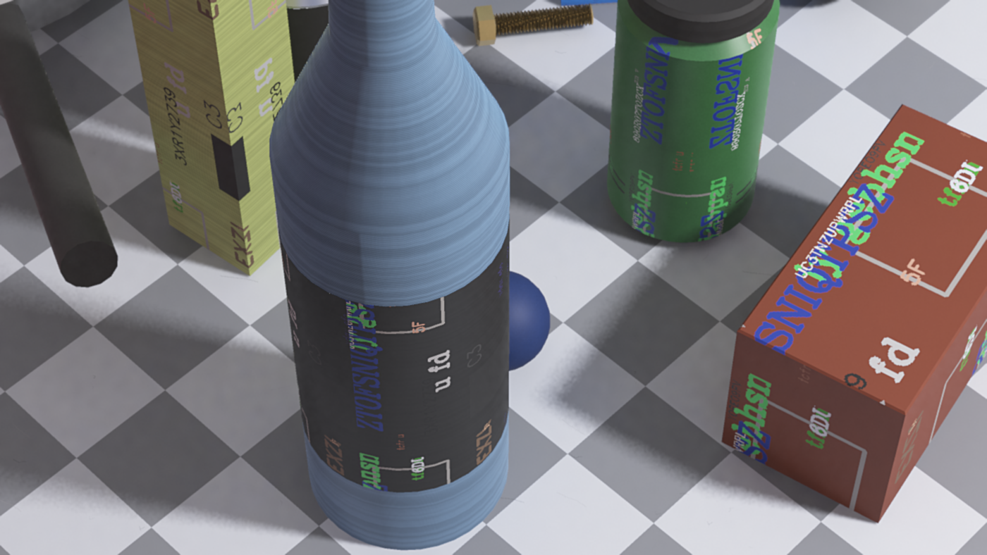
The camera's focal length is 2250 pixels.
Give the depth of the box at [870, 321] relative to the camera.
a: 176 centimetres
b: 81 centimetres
b
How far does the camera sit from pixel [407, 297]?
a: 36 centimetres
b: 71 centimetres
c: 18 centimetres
b
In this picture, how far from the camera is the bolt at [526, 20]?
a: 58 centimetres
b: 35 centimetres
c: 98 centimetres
c
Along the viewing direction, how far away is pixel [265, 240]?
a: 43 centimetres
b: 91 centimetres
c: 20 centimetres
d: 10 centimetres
b
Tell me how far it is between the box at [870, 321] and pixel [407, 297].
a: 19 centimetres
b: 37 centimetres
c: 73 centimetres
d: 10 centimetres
a
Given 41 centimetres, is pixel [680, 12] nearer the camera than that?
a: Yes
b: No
b
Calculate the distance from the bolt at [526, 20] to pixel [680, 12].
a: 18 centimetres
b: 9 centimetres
a
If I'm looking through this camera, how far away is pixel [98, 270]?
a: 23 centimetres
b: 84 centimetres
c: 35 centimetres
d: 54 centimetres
b
